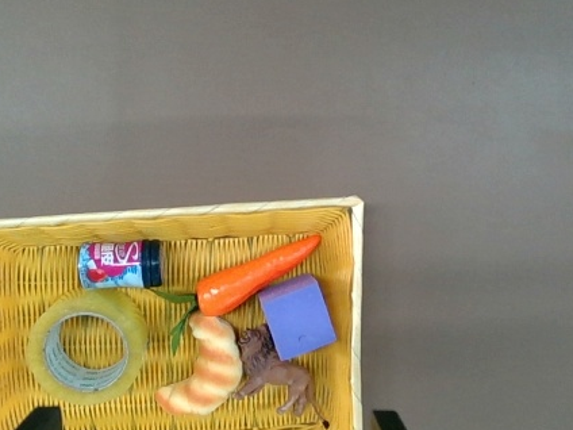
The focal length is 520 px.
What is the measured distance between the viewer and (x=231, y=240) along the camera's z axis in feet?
1.811

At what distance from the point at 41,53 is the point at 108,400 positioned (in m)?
0.356

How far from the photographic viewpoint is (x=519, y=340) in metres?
0.599

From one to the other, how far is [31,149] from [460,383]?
0.530 m

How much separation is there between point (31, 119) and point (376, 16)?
0.369 m

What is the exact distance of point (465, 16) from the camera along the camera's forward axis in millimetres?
562

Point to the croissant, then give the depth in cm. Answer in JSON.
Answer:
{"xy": [206, 368], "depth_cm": 53.1}

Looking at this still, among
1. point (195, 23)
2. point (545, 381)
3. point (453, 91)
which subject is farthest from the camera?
point (545, 381)

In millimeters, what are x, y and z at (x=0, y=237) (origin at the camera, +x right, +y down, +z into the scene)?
(-276, 21, 487)

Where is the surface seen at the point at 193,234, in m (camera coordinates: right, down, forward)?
(-0.095, 0.020, 0.530)

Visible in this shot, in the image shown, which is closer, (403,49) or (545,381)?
(403,49)

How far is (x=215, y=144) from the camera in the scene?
1.783 ft

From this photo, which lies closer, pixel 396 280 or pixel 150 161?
pixel 150 161

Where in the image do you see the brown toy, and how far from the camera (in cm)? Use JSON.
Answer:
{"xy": [275, 379], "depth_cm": 54.5}

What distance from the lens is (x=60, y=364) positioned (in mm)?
516

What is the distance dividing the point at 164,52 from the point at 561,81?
42.3 centimetres

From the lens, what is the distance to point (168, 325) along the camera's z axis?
55.4 cm

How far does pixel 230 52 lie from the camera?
537 millimetres

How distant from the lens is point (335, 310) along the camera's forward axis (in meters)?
0.533
